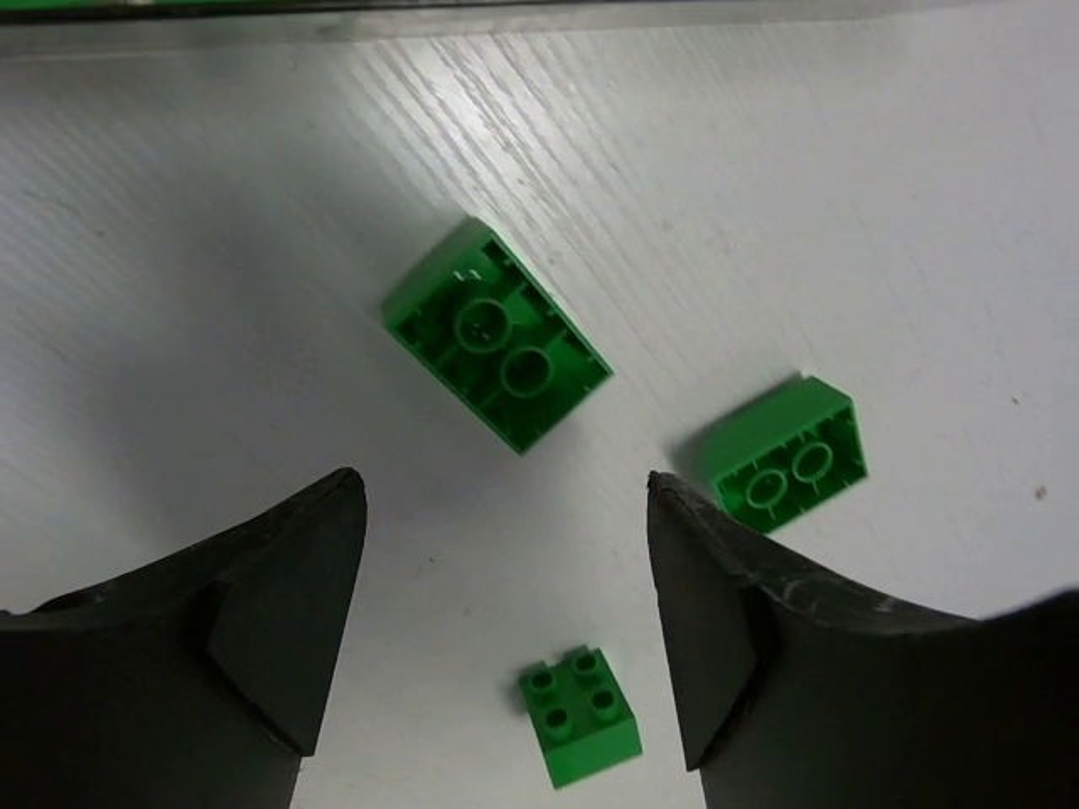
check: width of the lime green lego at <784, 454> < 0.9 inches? no
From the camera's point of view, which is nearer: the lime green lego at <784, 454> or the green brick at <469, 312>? the green brick
